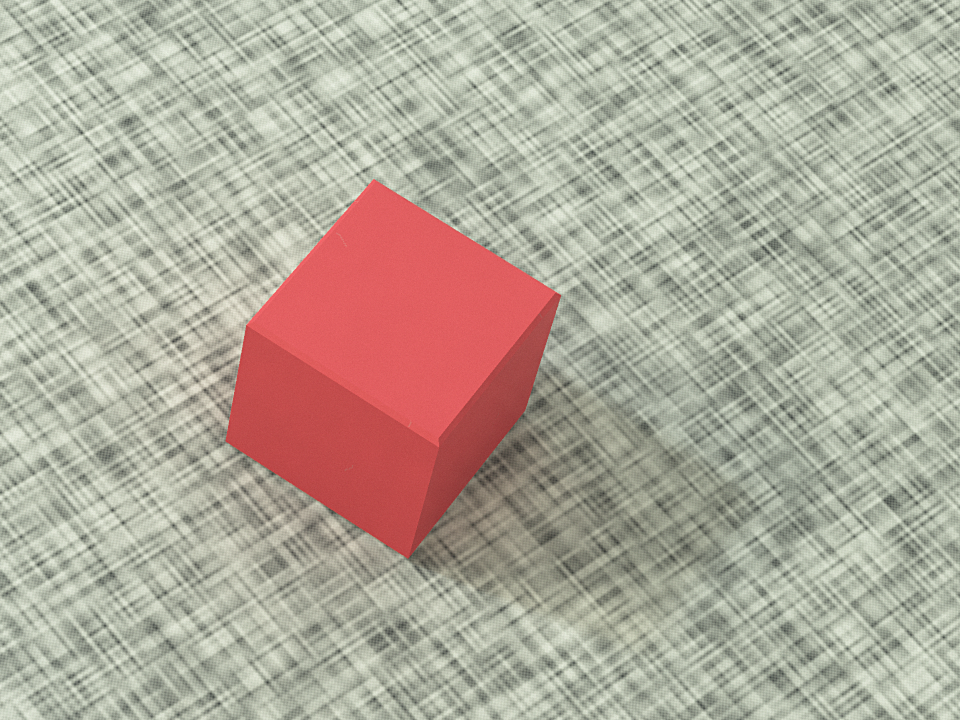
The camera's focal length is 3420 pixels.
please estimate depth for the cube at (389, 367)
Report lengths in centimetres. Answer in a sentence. The cube at (389, 367) is at a depth of 85.4 cm.
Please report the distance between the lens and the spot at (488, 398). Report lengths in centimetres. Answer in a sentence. In camera coordinates, the spot at (488, 398) has a depth of 86.7 cm.
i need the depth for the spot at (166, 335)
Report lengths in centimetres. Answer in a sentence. In this image, the depth of the spot at (166, 335) is roughly 91.9 cm.
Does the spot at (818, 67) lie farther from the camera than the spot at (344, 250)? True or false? True
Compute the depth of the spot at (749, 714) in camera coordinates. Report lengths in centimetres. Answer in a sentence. The range from the camera to the spot at (749, 714) is 88.3 cm.
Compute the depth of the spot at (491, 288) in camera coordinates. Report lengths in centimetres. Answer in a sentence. Measured from the camera, the spot at (491, 288) is 87.3 cm away.
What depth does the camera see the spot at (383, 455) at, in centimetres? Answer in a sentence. Looking through the camera, the spot at (383, 455) is about 86.3 cm away.
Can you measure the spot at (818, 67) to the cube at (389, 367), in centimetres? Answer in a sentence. The distance from the spot at (818, 67) to the cube at (389, 367) is 21.4 cm.
